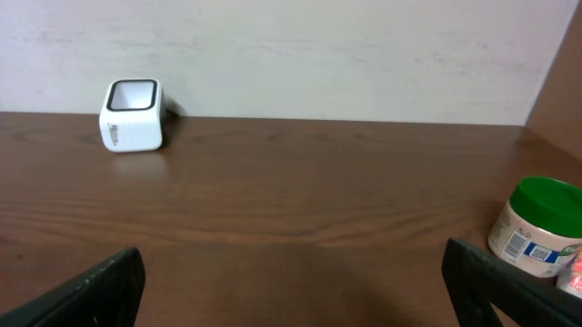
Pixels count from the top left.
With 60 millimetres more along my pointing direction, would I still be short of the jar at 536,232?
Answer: Yep.
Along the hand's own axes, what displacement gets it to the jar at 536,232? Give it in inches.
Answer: Shift 8.9 inches right, 3.9 inches down and 5.8 inches forward.
